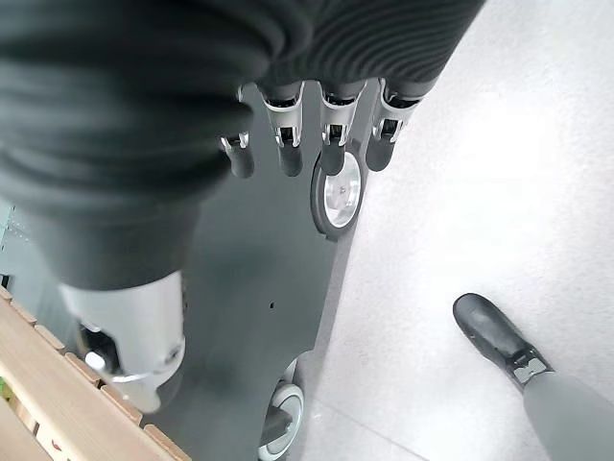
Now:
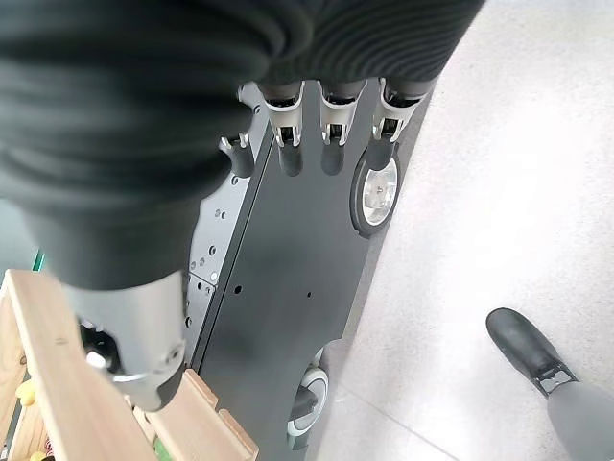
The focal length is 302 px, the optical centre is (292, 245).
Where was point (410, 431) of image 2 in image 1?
[390, 442]
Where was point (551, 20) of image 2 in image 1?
[497, 15]
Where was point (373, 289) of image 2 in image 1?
[343, 293]
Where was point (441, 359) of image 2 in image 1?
[417, 361]
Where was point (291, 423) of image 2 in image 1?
[263, 448]
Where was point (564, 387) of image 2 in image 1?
[540, 378]
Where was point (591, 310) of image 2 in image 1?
[560, 298]
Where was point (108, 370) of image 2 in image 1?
on the gripper
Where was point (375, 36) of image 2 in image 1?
on the gripper
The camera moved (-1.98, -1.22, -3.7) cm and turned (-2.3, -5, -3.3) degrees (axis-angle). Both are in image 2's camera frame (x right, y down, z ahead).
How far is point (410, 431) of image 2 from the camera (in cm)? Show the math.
In image 1: (390, 442)
Lens distortion: small
Without the rotation = (390, 442) rotated by (2.3, 5, 3.3) degrees = (406, 437)
Disparity in y = 437 - 431 = 6 px, too small to triangulate
Estimated depth ~ 58.3 cm
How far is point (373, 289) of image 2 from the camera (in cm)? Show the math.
In image 1: (343, 293)
Lens distortion: small
Without the rotation = (343, 293) rotated by (2.3, 5, 3.3) degrees = (368, 285)
Disparity in x = 368 - 373 = -5 px, too small to triangulate
Estimated depth ~ 65.6 cm
